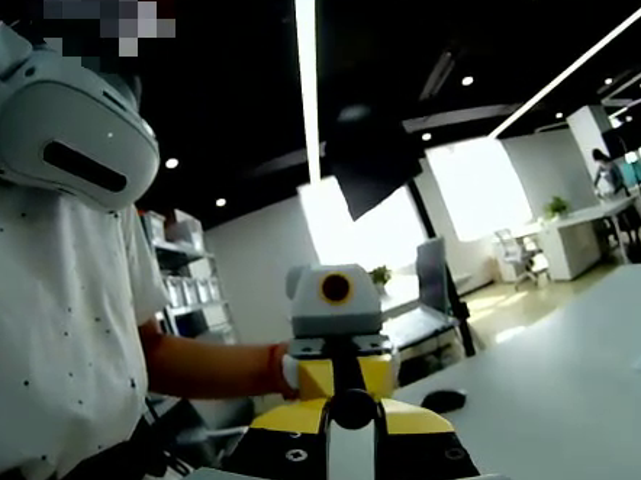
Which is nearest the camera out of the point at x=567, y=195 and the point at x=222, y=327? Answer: point at x=222, y=327
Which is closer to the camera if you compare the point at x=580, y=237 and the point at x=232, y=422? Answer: point at x=232, y=422
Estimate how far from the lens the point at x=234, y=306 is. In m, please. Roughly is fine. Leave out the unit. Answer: 4.3
